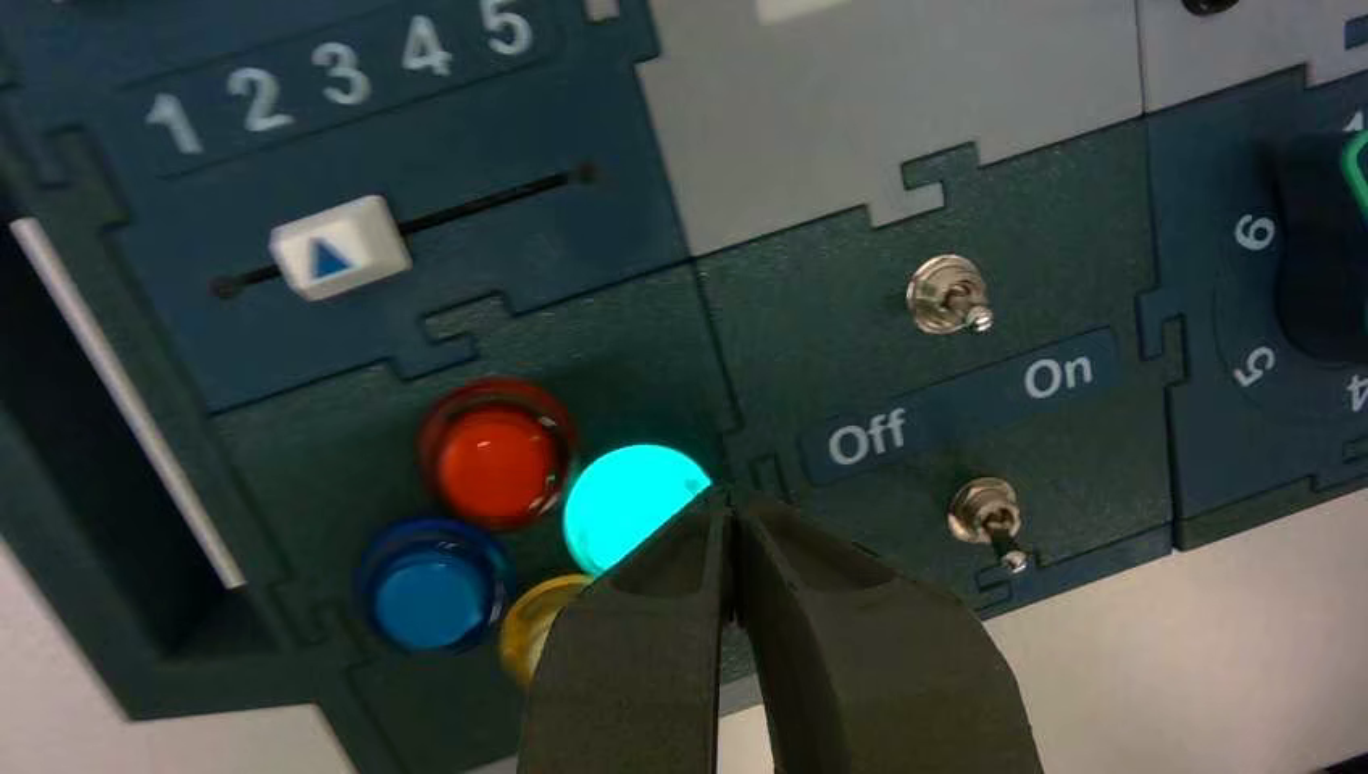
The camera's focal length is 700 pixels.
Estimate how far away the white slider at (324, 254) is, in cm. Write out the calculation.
True size: about 2.0 cm
Edge pixels: (279, 270), (397, 230)
Size in pixels = sqrt((397 - 279)^2 + (270 - 230)^2) = 125 px
Distance = focal length * true size / size in pixels = 700 * 2.0 / 125 = 11.2 cm
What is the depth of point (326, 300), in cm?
13.1
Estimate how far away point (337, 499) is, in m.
0.142
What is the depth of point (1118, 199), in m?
0.148
